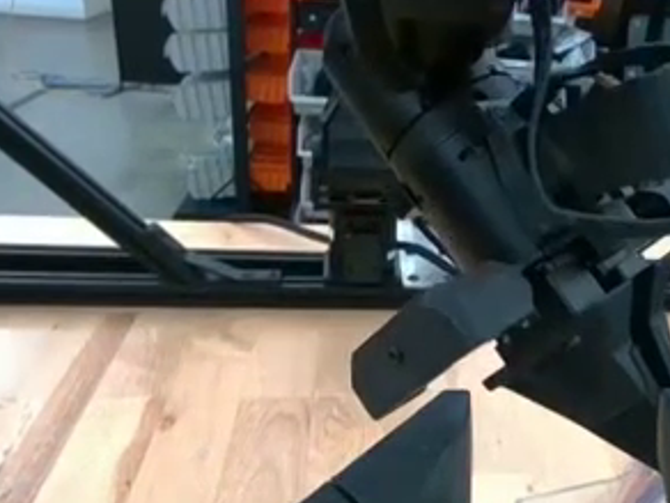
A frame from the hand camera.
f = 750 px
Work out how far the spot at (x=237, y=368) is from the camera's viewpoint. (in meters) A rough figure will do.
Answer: 0.54 m
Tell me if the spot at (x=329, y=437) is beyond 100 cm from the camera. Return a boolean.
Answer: false
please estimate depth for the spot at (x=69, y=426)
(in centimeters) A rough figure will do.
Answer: 49 cm
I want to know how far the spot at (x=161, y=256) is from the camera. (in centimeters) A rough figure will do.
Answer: 62 cm
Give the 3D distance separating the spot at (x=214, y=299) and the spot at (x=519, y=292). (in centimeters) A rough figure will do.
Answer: 45 cm
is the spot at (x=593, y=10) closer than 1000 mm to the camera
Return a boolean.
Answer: false
